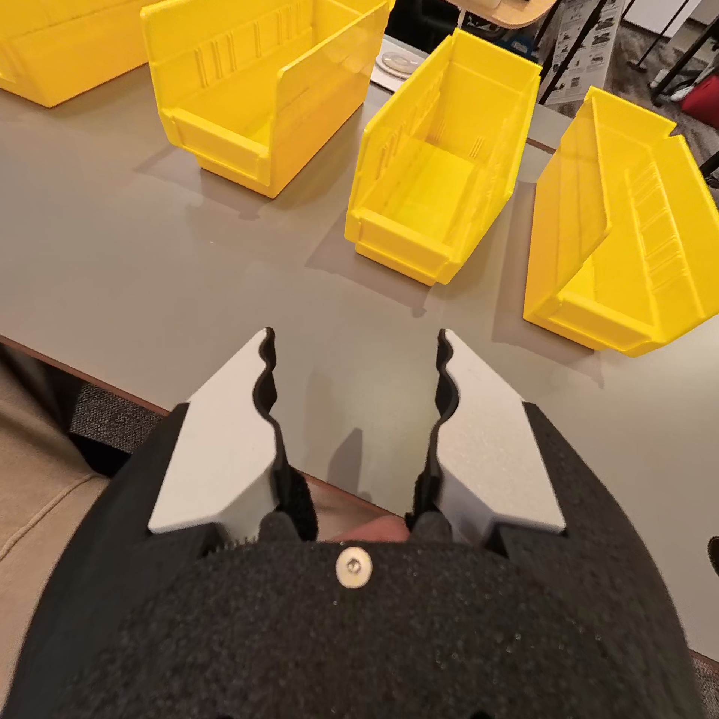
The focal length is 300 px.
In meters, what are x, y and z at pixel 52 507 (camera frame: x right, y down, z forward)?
(-0.192, 0.093, 0.189)

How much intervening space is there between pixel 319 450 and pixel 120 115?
0.391m

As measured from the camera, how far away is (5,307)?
19.6cm

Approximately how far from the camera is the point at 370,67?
0.376 meters

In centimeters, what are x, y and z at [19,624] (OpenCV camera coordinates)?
(-18.1, 14.1, 16.1)

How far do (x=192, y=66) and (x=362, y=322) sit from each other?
25.4 cm

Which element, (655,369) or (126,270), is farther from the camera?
(655,369)

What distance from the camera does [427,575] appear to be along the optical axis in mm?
49

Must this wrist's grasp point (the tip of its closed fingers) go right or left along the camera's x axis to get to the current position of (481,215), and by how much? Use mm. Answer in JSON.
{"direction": "right", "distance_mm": 95}

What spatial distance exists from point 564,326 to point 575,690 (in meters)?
0.275

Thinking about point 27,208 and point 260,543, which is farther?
point 27,208

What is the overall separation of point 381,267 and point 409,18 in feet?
5.976

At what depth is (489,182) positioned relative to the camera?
10.69 inches

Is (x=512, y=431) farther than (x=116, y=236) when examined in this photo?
No

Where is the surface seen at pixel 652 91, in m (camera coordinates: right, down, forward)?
(2.956, -2.710, 3.047)

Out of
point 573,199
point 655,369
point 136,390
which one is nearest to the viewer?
point 136,390

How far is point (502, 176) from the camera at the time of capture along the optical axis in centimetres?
23.0

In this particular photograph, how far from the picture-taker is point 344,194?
1.058ft

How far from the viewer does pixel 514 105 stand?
0.359m

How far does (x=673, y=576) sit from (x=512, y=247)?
0.309 meters

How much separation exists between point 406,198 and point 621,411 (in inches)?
11.70

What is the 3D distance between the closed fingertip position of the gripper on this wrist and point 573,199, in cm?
26.5

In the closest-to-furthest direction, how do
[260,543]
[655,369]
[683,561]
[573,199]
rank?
[260,543], [683,561], [573,199], [655,369]

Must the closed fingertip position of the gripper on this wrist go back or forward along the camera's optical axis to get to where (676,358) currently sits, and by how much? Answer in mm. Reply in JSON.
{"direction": "forward", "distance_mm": 158}

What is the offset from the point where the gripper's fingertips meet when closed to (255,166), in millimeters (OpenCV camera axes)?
(-87, -148, 101)

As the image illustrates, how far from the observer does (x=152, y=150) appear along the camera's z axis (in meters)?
0.292

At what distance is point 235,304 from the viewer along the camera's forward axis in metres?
0.234
